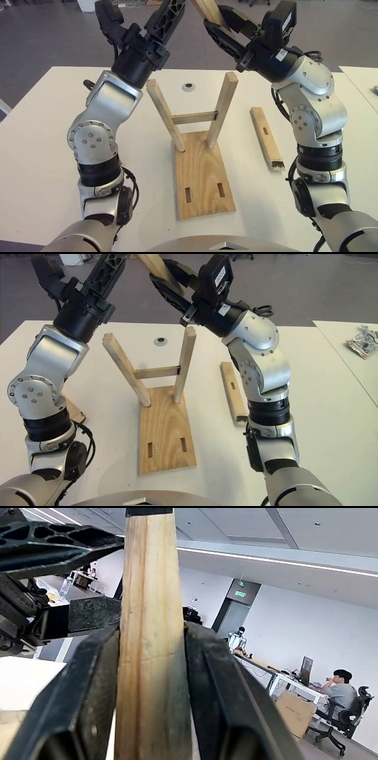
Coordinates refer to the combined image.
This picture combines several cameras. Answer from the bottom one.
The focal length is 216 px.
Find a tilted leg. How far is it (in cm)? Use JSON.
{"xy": [150, 573], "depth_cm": 9.7}
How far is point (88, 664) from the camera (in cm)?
6.4
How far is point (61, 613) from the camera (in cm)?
16.9
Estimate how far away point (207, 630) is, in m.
0.08
